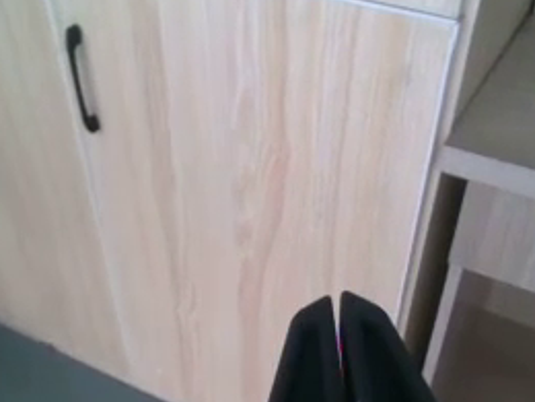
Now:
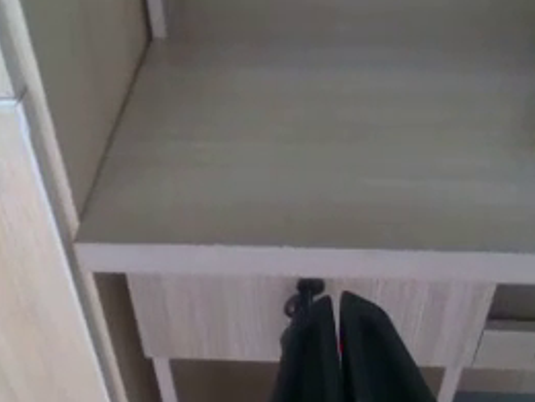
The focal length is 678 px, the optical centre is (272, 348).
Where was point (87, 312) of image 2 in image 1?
[423, 204]
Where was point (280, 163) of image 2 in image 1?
out of view
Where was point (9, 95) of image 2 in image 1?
[453, 16]
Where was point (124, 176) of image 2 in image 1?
[490, 109]
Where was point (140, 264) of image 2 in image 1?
[486, 176]
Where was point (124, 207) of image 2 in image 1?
[486, 130]
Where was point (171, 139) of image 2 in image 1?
[534, 91]
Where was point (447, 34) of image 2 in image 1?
out of view
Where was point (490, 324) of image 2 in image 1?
out of view
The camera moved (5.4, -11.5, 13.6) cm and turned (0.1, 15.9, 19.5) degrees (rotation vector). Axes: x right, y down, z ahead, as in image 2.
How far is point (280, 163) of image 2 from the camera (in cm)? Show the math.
Same point in image 1: out of view, so can't triangulate
Depth ≈ 52.1 cm
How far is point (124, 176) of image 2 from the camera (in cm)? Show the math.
Same point in image 1: (490, 109)
Lens distortion: small
Corrected for the turn = (490, 109) rotated by (-0.1, -15.9, -19.5) degrees = (211, 92)
Shift in x = 211 − 124 = 87 px
Pixels from centre = 211 − 272 = -61 px
Depth = (focal length × move right − pixels from centre × move ahead) / shift = (678 × 5.4 − (-61) × 13.6) / 87 = (3661.2 − (-829.6)) / 87 = 4490.8 / 87 = 51.6 cm
